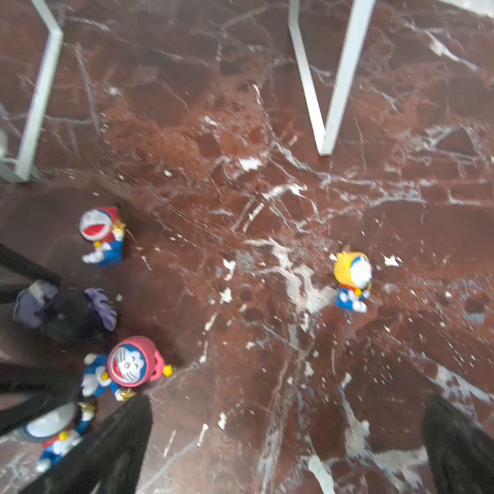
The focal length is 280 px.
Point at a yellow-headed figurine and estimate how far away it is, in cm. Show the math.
Location: (352, 266)
Opposite edges: (337, 279), (370, 283)
Apparent span = sqrt((370 - 337)^2 + (283 - 279)^2) = 33 px
Real span ≈ 2.5 cm
Depth = focal length * real span / apparent span = 280 * 2.5 / 33 = 21.2 cm
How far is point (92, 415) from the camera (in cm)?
18.6
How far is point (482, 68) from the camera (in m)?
0.344
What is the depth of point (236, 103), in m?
0.303
